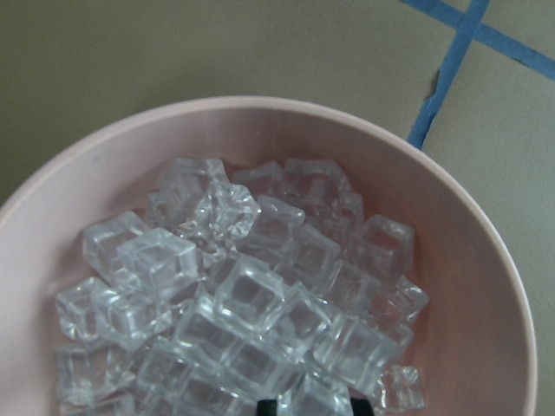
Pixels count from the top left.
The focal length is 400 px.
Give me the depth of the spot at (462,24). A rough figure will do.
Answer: 23 cm.
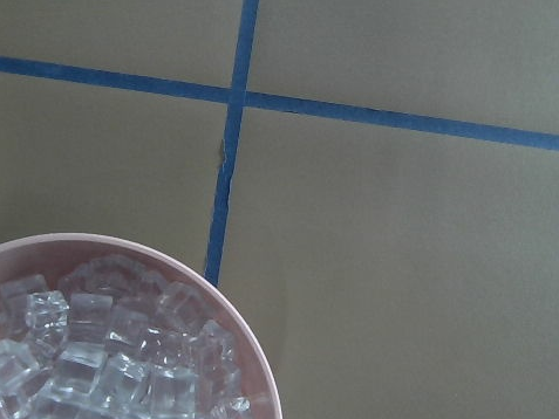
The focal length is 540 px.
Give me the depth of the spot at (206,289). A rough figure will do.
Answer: 26 cm.
